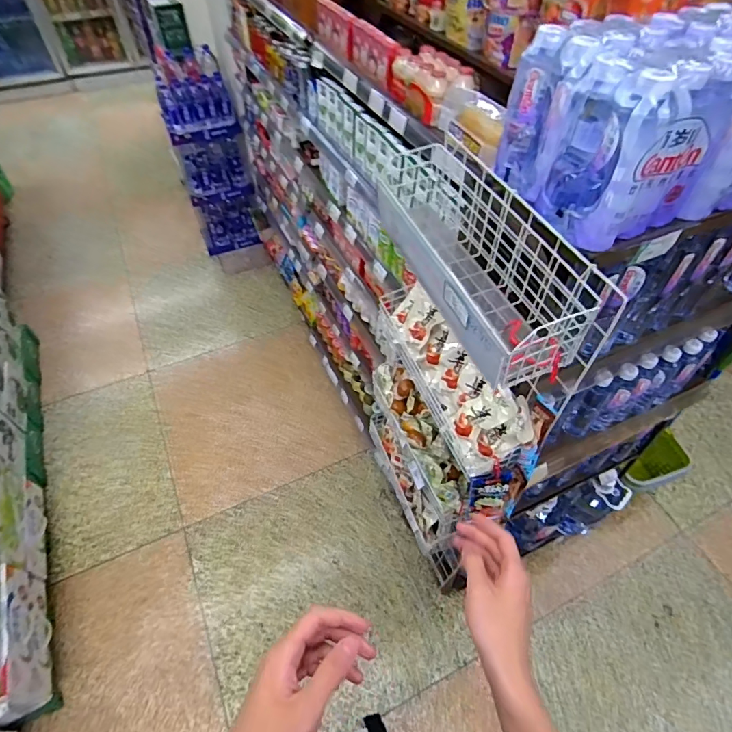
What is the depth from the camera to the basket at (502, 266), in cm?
62.7
